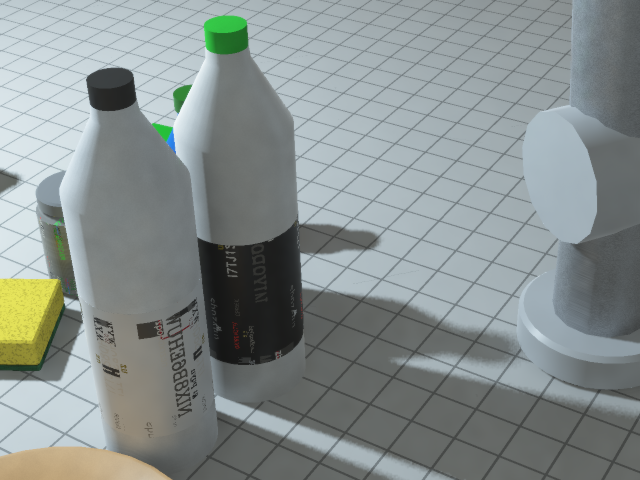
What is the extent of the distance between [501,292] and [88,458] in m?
0.404

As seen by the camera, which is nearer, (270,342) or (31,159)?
(270,342)

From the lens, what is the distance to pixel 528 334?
37.53 inches

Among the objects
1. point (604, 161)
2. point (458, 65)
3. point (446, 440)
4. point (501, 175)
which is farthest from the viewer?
point (458, 65)

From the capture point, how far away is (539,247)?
1103 millimetres

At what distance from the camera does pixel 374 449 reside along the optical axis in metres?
0.886

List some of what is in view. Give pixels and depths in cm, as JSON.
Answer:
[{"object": "bottle", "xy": [244, 218], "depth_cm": 83.4}]

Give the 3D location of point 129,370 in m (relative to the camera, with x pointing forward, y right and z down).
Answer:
(0.812, -0.134, 0.092)

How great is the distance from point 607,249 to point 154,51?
790 millimetres

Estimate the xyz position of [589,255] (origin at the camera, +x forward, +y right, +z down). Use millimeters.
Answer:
(899, 211, 12)

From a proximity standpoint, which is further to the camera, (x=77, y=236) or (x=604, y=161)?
(x=604, y=161)

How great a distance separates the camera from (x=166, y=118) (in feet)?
4.404

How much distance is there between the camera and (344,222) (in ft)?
3.771

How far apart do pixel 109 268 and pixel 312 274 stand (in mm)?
343

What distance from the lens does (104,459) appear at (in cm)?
85.6

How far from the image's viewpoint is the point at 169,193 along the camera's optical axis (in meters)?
0.752

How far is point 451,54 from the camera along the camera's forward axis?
1462 mm

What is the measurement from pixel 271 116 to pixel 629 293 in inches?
12.74
